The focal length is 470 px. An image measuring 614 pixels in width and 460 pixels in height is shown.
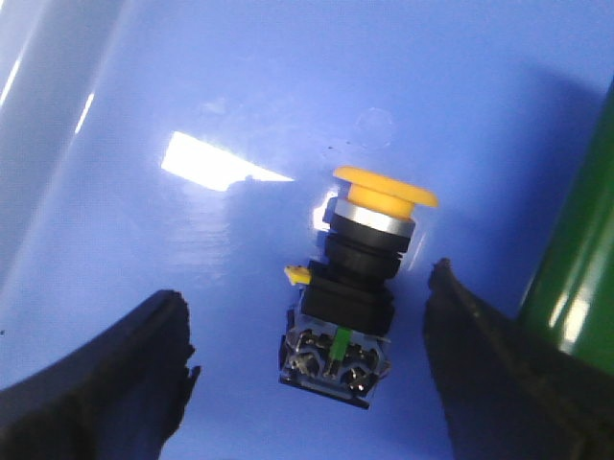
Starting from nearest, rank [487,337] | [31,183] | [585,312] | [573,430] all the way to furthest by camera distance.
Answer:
[573,430]
[487,337]
[585,312]
[31,183]

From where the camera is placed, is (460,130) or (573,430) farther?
(460,130)

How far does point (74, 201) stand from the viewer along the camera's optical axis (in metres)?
0.185

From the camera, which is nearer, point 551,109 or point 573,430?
point 573,430

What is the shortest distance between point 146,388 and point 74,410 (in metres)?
0.024

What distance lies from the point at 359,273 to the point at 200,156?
0.079m

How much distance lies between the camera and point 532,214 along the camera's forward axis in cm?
19.0

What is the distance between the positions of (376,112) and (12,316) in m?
0.163

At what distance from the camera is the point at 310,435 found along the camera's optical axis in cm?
18.7

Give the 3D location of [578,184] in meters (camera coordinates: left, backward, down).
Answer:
(-0.080, -0.139, -0.007)

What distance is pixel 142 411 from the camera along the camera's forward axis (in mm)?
91

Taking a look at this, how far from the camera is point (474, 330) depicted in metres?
0.096

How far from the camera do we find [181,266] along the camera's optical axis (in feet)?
0.613

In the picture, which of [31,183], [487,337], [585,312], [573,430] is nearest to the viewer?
[573,430]

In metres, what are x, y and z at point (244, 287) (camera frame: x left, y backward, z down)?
(0.025, -0.187, 0.031)

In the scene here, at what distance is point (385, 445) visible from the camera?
0.617 ft

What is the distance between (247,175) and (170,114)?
0.039 m

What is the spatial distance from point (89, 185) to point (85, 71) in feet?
0.143

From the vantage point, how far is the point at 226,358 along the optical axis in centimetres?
18.7

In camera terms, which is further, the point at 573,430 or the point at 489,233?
the point at 489,233

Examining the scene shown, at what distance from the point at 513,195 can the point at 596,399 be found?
0.132 metres

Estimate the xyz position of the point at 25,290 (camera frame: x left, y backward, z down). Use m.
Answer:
(0.109, -0.184, 0.032)

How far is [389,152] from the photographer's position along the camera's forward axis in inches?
7.43
